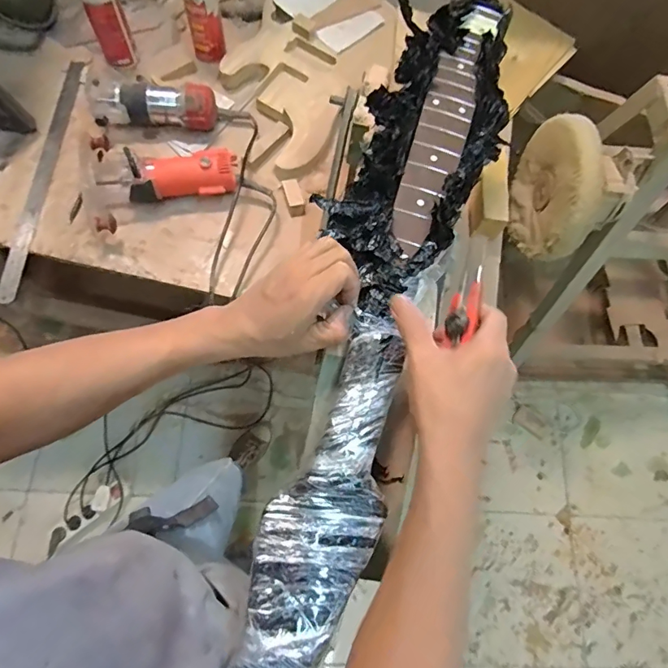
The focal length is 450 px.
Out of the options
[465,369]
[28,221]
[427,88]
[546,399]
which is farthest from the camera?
[546,399]

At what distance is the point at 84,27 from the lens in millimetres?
933

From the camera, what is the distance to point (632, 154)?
32.33 inches

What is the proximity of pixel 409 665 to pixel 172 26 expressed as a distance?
3.854ft

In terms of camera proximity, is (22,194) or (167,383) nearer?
(22,194)

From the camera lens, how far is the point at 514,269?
1609 millimetres

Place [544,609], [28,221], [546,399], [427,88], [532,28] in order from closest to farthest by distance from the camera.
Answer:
[427,88] → [28,221] → [532,28] → [544,609] → [546,399]

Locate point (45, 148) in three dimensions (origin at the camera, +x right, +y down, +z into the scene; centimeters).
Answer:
(-53.2, -34.2, 83.5)

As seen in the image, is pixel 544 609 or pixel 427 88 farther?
pixel 544 609

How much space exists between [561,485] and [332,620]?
1.276 m

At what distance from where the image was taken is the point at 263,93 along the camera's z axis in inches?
35.83

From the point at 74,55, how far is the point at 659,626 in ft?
6.844

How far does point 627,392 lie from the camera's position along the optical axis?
150.2 cm

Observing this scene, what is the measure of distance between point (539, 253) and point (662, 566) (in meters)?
1.134

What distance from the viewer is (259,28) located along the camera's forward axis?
3.138 feet

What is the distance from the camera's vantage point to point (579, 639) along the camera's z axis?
4.237ft

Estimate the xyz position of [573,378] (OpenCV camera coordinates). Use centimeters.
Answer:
(77.6, 14.4, 147.0)

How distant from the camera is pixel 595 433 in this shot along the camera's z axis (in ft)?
4.791

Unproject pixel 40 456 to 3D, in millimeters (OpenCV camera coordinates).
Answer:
(-847, 353, 1308)

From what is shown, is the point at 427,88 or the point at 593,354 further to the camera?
the point at 593,354

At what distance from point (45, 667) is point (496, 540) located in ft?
4.591

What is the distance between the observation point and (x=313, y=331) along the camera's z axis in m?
0.413

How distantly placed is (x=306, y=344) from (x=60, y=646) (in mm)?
264
